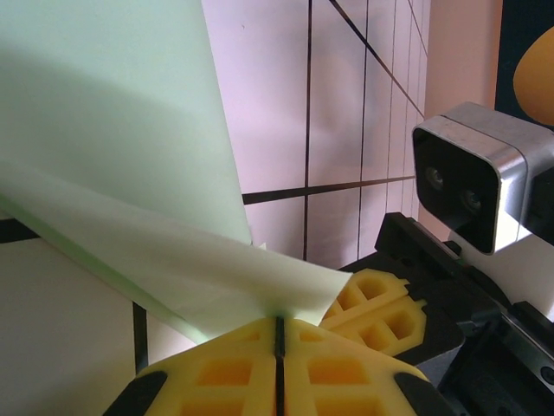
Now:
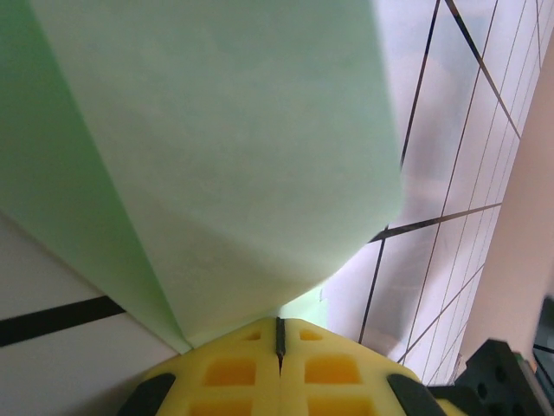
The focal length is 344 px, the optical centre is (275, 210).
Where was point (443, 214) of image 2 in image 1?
[362, 179]
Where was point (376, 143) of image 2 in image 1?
[279, 105]
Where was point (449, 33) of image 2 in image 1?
[328, 13]
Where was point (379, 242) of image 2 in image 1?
[302, 197]
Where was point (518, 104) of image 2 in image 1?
[413, 83]
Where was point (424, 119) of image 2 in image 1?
[322, 87]
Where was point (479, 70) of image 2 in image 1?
[366, 49]
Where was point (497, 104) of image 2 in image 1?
[392, 82]
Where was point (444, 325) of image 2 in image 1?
hidden
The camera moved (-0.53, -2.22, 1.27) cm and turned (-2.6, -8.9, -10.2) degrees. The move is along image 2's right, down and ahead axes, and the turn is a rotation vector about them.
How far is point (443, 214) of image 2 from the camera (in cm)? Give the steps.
In image 1: (362, 179)
Lens distortion: small
With the camera's turn undone = (362, 179) rotated by (2.6, 8.9, 10.2) degrees = (428, 183)
Shift in y = 183 - 214 = -31 px
Pixels from centre = 183 - 210 = -27 px
Depth = (focal length * move down - pixels from centre * move ahead) / shift = (344 * (-2.22) - (-27) * 1.27) / (-31) = (-763.68 - (-34.29)) / (-31) = -729.39 / (-31) = 23.5 cm
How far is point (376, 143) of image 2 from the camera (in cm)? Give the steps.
In image 1: (279, 105)
Lens distortion: small
With the camera's turn undone = (279, 105) rotated by (2.6, 8.9, 10.2) degrees = (354, 93)
Shift in y = 93 - 143 = -50 px
Pixels from centre = 93 - 210 = -117 px
Depth = (focal length * move down - pixels from centre * move ahead) / shift = (344 * (-2.22) - (-117) * 1.27) / (-50) = (-763.68 - (-148.59)) / (-50) = -615.09 / (-50) = 12.3 cm
